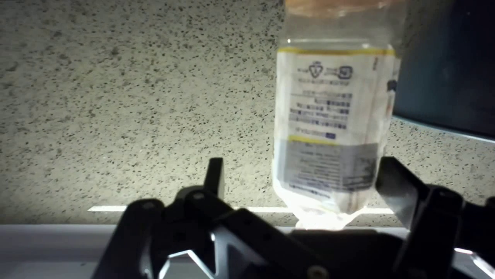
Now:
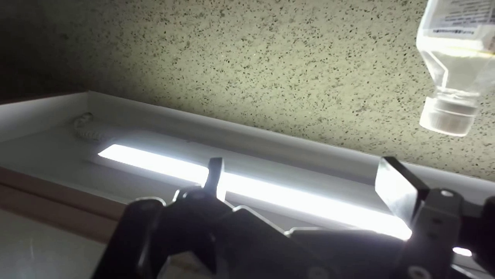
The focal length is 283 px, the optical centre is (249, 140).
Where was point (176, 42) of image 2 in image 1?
[44, 151]
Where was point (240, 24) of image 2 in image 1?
[116, 121]
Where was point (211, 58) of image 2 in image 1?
[92, 162]
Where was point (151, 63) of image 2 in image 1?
[18, 179]
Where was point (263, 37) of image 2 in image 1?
[145, 132]
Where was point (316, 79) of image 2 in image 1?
hidden
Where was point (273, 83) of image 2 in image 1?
[169, 176]
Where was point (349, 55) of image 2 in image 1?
[241, 135]
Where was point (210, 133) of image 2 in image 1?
hidden
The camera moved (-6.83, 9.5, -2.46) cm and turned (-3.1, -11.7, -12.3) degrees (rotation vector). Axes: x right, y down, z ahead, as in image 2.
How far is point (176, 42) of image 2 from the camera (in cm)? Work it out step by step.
In image 1: (44, 151)
Lens distortion: small
Corrected for the turn = (44, 151) rotated by (3.1, 11.7, 12.3) degrees = (124, 102)
Parallax in y = 102 - 42 = 60 px
Pixels from centre = 102 - 140 = -38 px
Depth = (focal length * move down - pixels from centre * move ahead) / parallax = (283 * 9.5 - (-38) * (-2.46)) / 60 = (2688.5 - 93.48) / 60 = 2595.02 / 60 = 43.3 cm
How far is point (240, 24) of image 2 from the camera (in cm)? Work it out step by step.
In image 1: (116, 121)
Lens distortion: small
Corrected for the turn = (116, 121) rotated by (3.1, 11.7, 12.3) degrees = (188, 87)
Parallax in y = 87 - 24 = 63 px
Pixels from centre = 87 - 140 = -53 px
Depth = (focal length * move down - pixels from centre * move ahead) / parallax = (283 * 9.5 - (-53) * (-2.46)) / 63 = (2688.5 - 130.38) / 63 = 2558.12 / 63 = 40.6 cm
